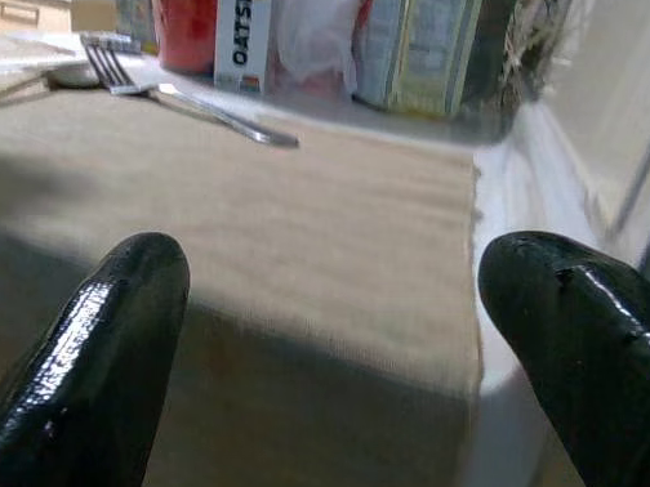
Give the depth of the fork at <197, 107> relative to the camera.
It's 33.9 cm away.
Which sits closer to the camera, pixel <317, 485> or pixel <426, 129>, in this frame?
The closer one is pixel <317, 485>.
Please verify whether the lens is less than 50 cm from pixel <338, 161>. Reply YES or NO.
YES.
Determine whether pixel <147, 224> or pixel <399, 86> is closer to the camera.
The closer one is pixel <147, 224>.
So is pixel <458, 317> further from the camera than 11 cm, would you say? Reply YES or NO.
YES.
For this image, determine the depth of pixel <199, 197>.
The camera is 18.9 cm from pixel <199, 197>.
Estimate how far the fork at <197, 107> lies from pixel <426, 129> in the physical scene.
Best guess: 17.2 cm.
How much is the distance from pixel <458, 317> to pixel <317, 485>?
approx 5.6 cm
